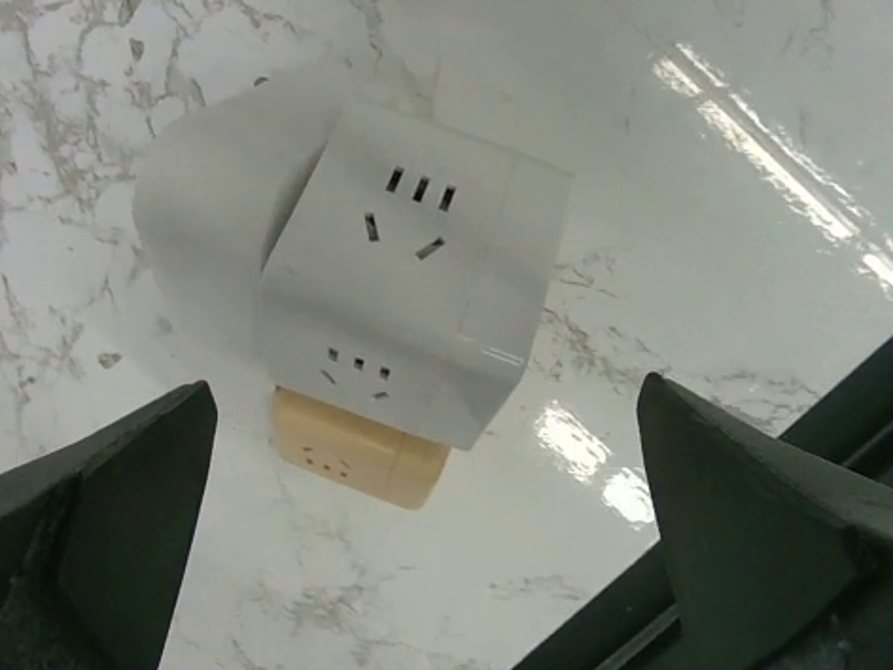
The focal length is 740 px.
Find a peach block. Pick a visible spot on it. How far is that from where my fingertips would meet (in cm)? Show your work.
Where the fingertips would meet: pixel (424, 397), depth ≈ 14.9 cm
Peach block: pixel (356, 460), depth ≈ 23.8 cm
Ahead = object depth - fingertip depth = 23.8 - 14.9 = 8.9 cm
Right of the fingertips ≈ -2.3 cm
Down from the fingertips ≈ 3.2 cm
Straight-line distance = √(ahead² + right² + down²) = √(8.9² + (-2.3)² + 3.2²) = 9.7 cm
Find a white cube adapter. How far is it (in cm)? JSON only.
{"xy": [413, 292], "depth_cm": 15.7}
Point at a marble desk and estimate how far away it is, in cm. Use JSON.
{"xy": [8, 36], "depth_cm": 29.1}
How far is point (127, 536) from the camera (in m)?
0.107
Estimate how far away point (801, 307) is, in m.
0.275
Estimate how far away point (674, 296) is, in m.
0.280
